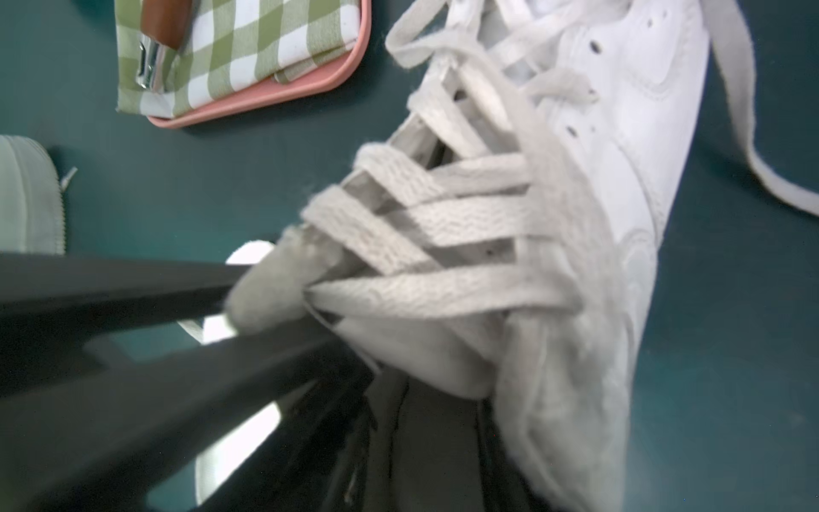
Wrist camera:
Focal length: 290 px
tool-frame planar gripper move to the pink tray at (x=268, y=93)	Left: 9.9cm, up: 9.1cm.
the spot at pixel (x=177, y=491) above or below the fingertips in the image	Below.
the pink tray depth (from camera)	19.3cm.
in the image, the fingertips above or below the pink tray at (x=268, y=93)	Below.
